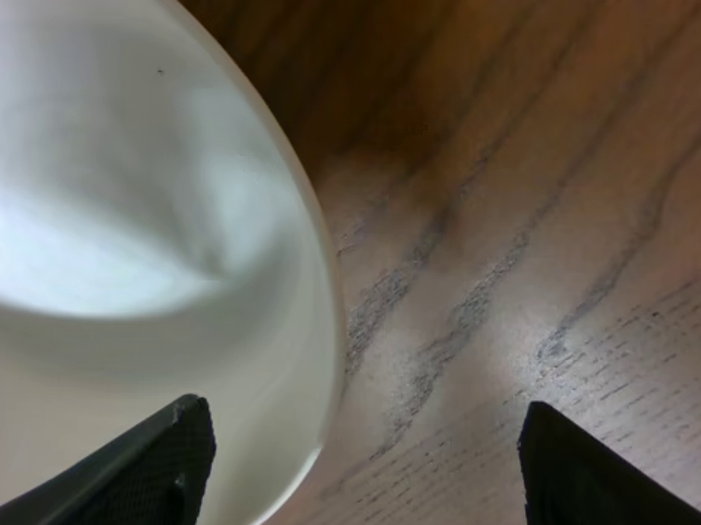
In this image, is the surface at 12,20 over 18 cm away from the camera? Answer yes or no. no
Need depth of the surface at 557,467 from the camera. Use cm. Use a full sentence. The camera is separated from the surface at 557,467 by 7.7 cm.
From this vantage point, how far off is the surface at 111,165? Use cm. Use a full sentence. Looking through the camera, the surface at 111,165 is about 10.5 cm away.
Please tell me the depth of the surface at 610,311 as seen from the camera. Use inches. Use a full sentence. The estimated depth of the surface at 610,311 from the camera is 4.8 in.
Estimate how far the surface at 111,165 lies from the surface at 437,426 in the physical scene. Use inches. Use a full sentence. The straight-line distance between the surface at 437,426 and the surface at 111,165 is 4.2 in.
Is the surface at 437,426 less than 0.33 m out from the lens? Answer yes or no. yes
